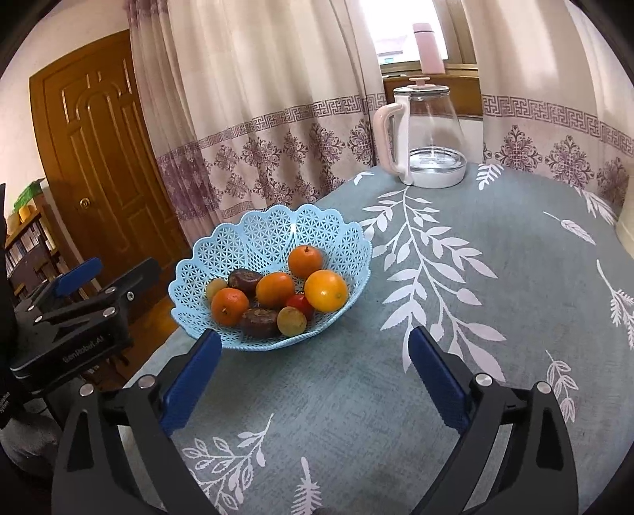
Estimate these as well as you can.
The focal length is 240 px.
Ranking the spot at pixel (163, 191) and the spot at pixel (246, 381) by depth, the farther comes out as the spot at pixel (163, 191).
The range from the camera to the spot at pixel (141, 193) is 132cm.
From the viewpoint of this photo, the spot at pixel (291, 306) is 23cm away.
